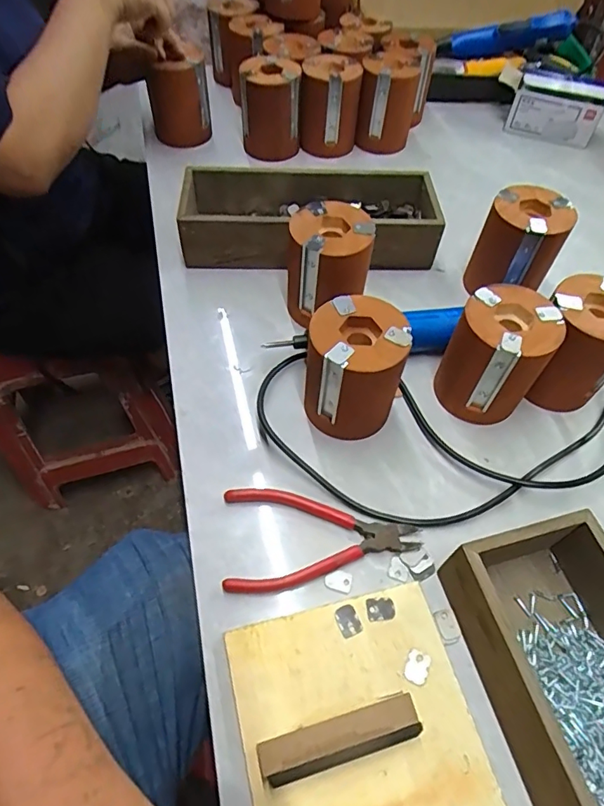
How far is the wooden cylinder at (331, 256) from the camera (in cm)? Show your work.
Opposite edges: (308, 204), (308, 327)
True size ~ 12.0 cm
Size in the image = 327 - 204 = 123 px
Focal length ~ 500 px
Depth = focal length * true size / size in the image = 500 * 12.0 / 123 = 48.8 cm
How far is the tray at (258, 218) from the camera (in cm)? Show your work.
Opposite edges: (176, 218), (444, 218)
True size ~ 30.4 cm
Size in the image = 444 - 176 = 268 px
Depth = focal length * true size / size in the image = 500 * 30.4 / 268 = 56.7 cm
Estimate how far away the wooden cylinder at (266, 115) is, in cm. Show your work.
Opposite edges: (271, 55), (267, 161)
True size ~ 13.9 cm
Size in the image = sqrt((271 - 267)**2 + (161 - 55)**2) = 106 px
Depth = focal length * true size / size in the image = 500 * 13.9 / 106 = 65.6 cm
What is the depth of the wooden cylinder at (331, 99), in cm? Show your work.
Opposite edges: (333, 53), (326, 158)
True size ~ 13.9 cm
Size in the image = sqrt((333 - 326)**2 + (158 - 53)**2) = 105 px
Depth = focal length * true size / size in the image = 500 * 13.9 / 105 = 66.2 cm
